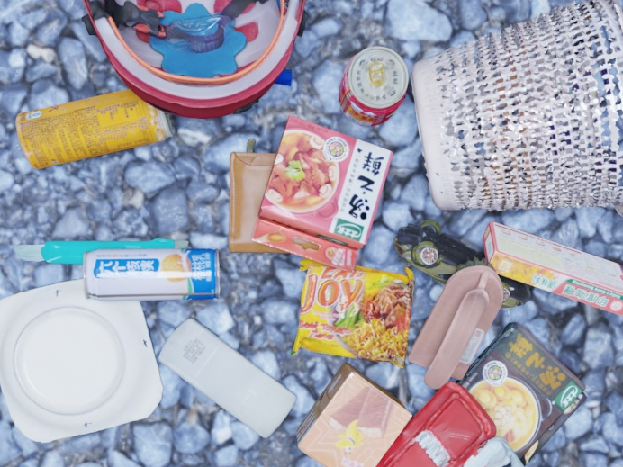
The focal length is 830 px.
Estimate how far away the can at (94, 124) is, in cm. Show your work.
Edges: (20, 144), (163, 112)
True span across the line of sight ≈ 15.0 cm
Span in pixels = √((163 − 20)² + (144 − 112)²) = 147 px
Depth = focal length × true span ÷ span in pixels = 830 × 15.0 ÷ 147 = 84.7 cm
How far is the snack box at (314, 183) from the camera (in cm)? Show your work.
Edges: (343, 133), (304, 257)
True span across the line of sight ≈ 13.2 cm
Span in pixels = √((343 − 304)² + (257 − 133)²) = 130 px
Depth = focal length × true span ÷ span in pixels = 830 × 13.2 ÷ 130 = 84.3 cm
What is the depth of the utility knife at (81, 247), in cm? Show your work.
Edges: (13, 250), (186, 247)
True span across the line of sight ≈ 18.3 cm
Span in pixels = √((186 − 13)² + (250 − 247)²) = 173 px
Depth = focal length × true span ÷ span in pixels = 830 × 18.3 ÷ 173 = 87.8 cm
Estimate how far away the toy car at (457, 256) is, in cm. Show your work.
Edges: (400, 228), (517, 306)
True span across the line of sight ≈ 15.0 cm
Span in pixels = √((517 − 400)² + (306 − 228)²) = 141 px
Depth = focal length × true span ÷ span in pixels = 830 × 15.0 ÷ 141 = 88.3 cm
